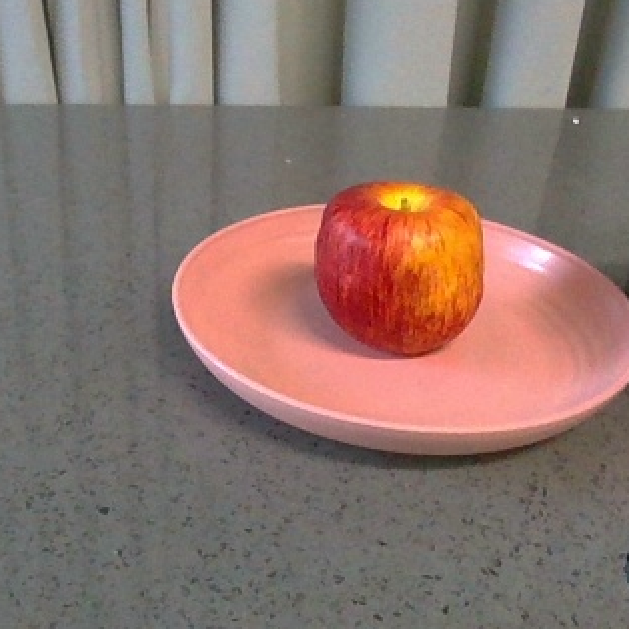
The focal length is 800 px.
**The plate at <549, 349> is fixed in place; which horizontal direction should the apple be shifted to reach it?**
right

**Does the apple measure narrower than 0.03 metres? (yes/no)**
No

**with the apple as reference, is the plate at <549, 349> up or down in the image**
down

